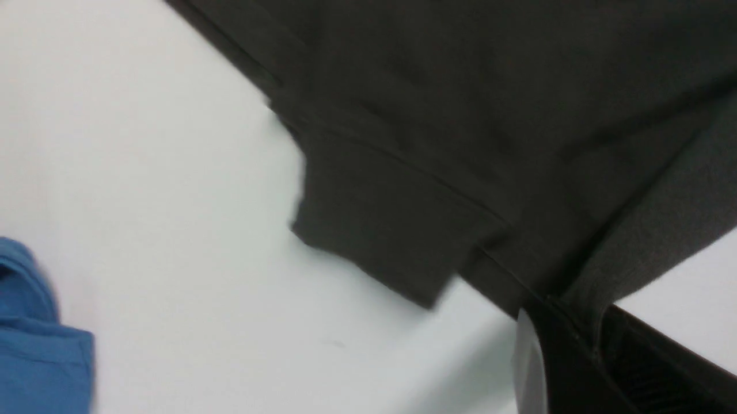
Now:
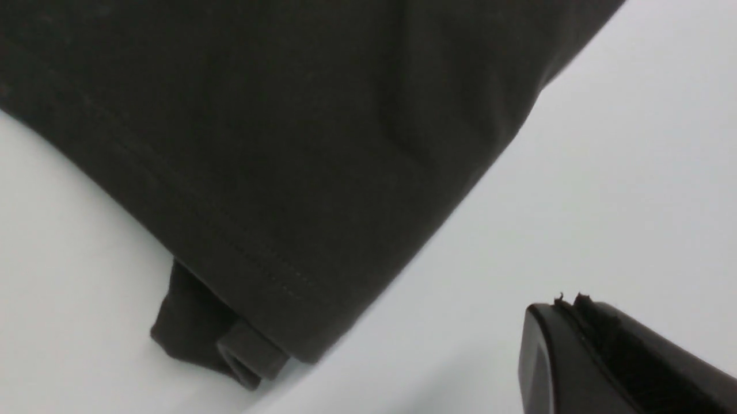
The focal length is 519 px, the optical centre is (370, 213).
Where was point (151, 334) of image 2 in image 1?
[269, 106]
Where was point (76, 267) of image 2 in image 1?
[209, 61]
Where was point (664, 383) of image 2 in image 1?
on the gripper
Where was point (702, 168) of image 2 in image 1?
out of view
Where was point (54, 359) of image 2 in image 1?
[202, 132]
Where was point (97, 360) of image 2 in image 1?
[232, 131]
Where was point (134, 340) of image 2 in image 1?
[257, 112]
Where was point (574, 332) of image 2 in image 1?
on the gripper
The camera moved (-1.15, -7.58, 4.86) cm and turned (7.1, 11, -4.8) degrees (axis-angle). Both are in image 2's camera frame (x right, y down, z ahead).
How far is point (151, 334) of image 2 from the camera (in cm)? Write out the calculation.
Match in image 1: (269, 106)
Lens distortion: small
Without the rotation = (269, 106) rotated by (-7.1, -11, 4.8) degrees = (170, 155)
Disparity in y = 155 − 334 = -179 px
Pixels from centre = 155 − 213 = -58 px
Depth = (focal length × move down − pixels from centre × move ahead) / disparity = (519 × (-7.58) − (-58) × 4.86) / (-179) = (-3934.02 − (-281.88)) / (-179) = -3652.14 / (-179) = 20.4 cm
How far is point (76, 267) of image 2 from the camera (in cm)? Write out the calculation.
Match in image 1: (209, 61)
Lens distortion: small
Without the rotation = (209, 61) rotated by (-7.1, -11, 4.8) degrees = (110, 102)
Disparity in y = 102 − 267 = -165 px
Pixels from centre = 102 − 213 = -111 px
Depth = (focal length × move down − pixels from centre × move ahead) / disparity = (519 × (-7.58) − (-111) × 4.86) / (-165) = (-3934.02 − (-539.46)) / (-165) = -3394.56 / (-165) = 20.6 cm
